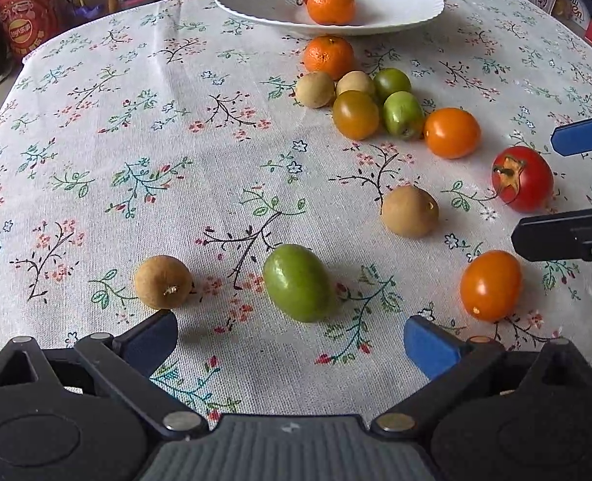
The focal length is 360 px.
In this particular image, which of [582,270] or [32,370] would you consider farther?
[582,270]

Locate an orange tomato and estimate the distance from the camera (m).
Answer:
(452, 132), 0.193 m

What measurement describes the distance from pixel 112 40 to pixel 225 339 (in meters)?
0.339

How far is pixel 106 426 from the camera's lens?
54mm

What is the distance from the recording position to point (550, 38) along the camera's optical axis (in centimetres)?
34.1

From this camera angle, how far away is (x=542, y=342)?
5.70 inches

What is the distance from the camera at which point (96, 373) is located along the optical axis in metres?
0.074

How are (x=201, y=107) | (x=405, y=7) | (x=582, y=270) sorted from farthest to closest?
(x=405, y=7), (x=201, y=107), (x=582, y=270)

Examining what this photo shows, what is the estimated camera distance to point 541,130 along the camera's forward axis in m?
0.233

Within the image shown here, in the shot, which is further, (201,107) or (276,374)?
(201,107)

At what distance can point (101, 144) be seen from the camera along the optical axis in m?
0.220

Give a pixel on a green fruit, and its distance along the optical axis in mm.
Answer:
(298, 282), 143 mm

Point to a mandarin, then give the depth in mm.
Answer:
(328, 54), 232 mm

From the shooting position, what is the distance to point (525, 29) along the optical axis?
34.3 centimetres

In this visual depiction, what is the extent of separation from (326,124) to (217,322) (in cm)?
14.1

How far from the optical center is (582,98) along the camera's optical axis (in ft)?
0.866

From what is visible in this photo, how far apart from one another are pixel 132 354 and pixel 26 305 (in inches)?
4.28

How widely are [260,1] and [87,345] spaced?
12.97 inches

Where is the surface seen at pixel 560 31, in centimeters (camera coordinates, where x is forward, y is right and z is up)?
(36.2, 39.5, 30.6)

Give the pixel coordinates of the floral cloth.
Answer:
(130, 118)

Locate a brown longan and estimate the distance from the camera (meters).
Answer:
(163, 282), 0.145 meters

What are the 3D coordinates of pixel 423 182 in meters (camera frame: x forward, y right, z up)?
(0.201, 0.075, 0.034)
